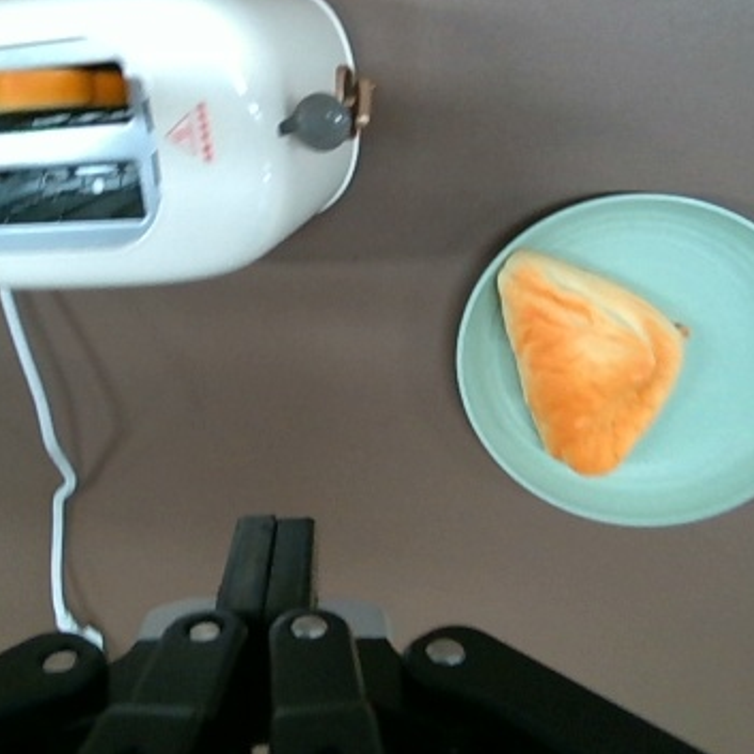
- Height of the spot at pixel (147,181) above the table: 15.6 cm
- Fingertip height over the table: 34.4 cm
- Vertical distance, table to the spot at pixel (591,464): 2.7 cm
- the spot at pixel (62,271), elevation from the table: 15.8 cm
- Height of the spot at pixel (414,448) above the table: 0.0 cm
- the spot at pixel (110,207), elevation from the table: 15.0 cm
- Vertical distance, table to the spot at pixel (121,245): 15.6 cm
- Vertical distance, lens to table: 47.3 cm
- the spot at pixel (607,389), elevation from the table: 4.6 cm
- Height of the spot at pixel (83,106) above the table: 14.8 cm
